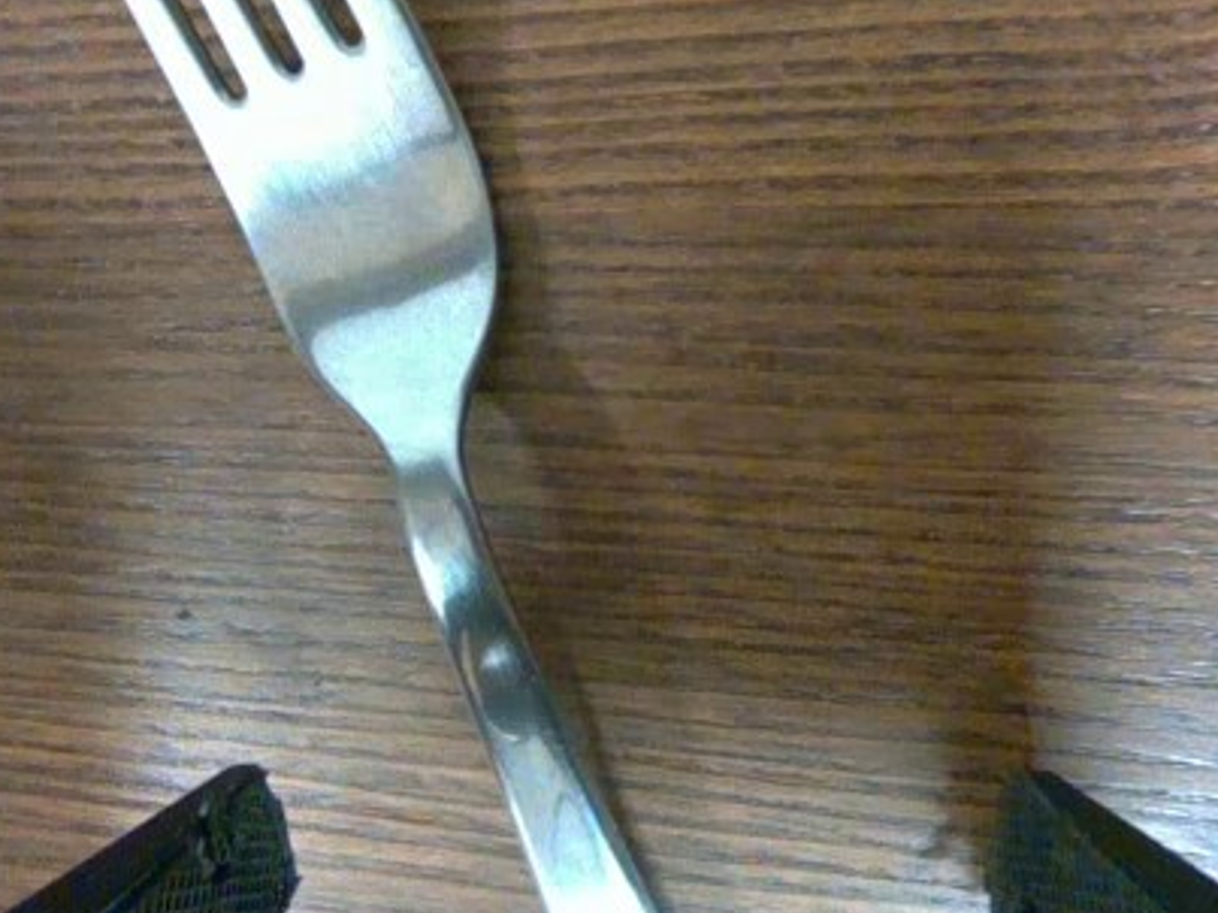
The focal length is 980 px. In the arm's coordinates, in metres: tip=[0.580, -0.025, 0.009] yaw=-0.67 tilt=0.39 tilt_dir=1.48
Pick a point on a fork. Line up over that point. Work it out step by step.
Fork: pixel (340, 146)
Spot straight below the gripper: (646, 779)
Offset right in the picture ≈ -0.030 m
Offset up in the picture ≈ 0.065 m
Picture right, in the arm's axes = (cos(yaw), sin(yaw)) = (cos(-0.67), sin(-0.67)) = (0.784, -0.621)
Picture up, in the arm's axes = (-sin(yaw), cos(yaw)) = (0.621, 0.784)
Move = offset right * picture right + offset up * picture up = -0.030 * (0.784, -0.621) + 0.065 * (0.621, 0.784) = (0.017, 0.070) m
New position = tip + move = (0.580, -0.025) + (0.017, 0.070) = (0.597, 0.045) m
Distance to move = sqrt(0.017^2 + 0.070^2) = 0.072 m
Lined up to begin with (within 0.02 m)? 0.072 >= 0.02, so no
